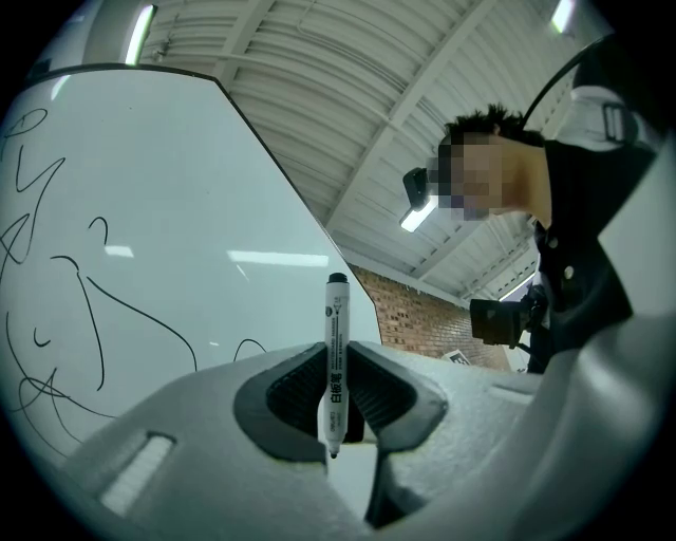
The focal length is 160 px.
The camera sees the white marker at pixel x=334, y=364 at a depth of one hundred millimetres.
The camera depth at the spot at pixel x=247, y=148 is two hundred sixty-nine millimetres.
From the camera's viewpoint, the closer of the spot at pixel x=203, y=343 and the spot at pixel x=364, y=209 is the spot at pixel x=203, y=343.
The distance from the camera to the spot at pixel x=340, y=410 comes out to ninety-four millimetres.
Along the camera's viewing axis, the spot at pixel x=473, y=261 is two thousand one hundred ninety-six millimetres out.
Seen from the camera, the spot at pixel x=360, y=256 lies at a depth of two thousand eleven millimetres.
From the lens, the spot at pixel x=423, y=137 is about one thousand one hundred forty millimetres away.
